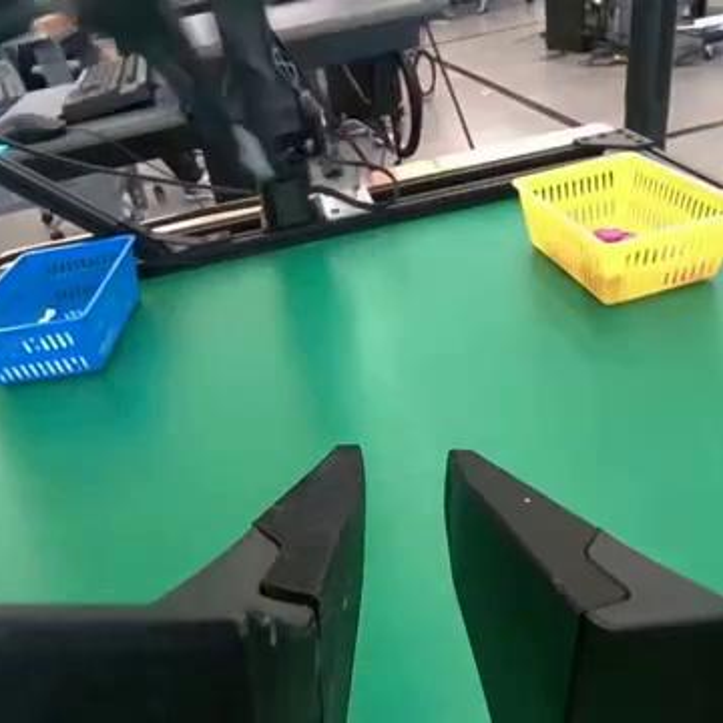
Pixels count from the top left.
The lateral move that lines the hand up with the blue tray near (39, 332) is 239 millimeters to the left.
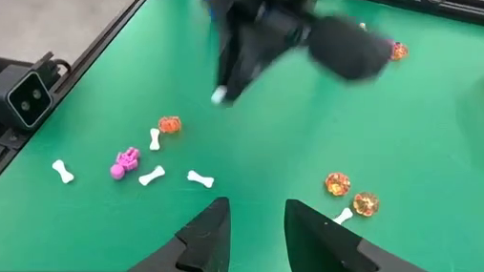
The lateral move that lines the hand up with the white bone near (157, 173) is 84 millimeters to the left.
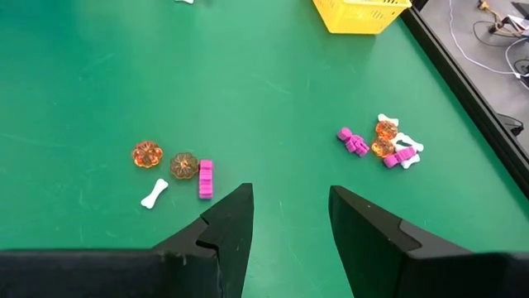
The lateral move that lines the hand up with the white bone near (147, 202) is 107 millimeters to the left.
